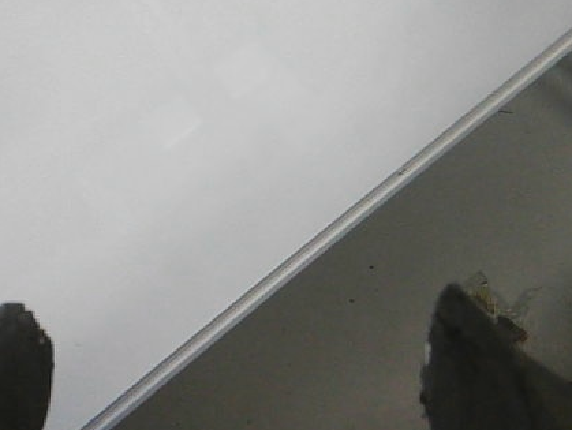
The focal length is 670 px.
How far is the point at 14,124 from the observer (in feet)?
1.04

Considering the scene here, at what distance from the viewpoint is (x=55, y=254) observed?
0.36 metres

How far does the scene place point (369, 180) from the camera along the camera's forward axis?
1.575 ft

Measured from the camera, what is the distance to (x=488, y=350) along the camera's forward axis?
0.10 meters

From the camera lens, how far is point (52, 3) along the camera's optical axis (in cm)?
30.2

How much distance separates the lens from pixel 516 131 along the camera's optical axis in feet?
3.99

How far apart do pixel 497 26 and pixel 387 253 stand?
0.71 metres

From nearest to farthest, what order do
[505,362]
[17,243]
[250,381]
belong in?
[505,362], [17,243], [250,381]

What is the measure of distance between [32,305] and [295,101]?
0.640 ft

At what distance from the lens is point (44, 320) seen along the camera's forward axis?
380 mm

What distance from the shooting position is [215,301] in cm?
45.2

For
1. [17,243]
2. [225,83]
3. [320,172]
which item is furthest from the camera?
[320,172]

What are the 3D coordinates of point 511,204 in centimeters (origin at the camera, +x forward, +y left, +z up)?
(117.3, -38.1, 1.9)

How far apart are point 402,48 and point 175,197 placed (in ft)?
0.57

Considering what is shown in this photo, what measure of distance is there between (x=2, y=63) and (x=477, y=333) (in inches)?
10.65

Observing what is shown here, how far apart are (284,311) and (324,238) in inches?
26.04

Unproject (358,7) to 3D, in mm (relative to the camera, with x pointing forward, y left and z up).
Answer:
(399, -43, 123)

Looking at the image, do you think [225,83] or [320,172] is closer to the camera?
[225,83]

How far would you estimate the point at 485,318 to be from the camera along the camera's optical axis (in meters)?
0.10

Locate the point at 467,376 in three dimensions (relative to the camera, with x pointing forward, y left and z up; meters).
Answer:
(0.100, -0.026, -0.023)

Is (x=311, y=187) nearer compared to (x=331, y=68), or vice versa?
(x=331, y=68)

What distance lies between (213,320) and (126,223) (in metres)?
0.11

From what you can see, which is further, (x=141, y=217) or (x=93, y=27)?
(x=141, y=217)
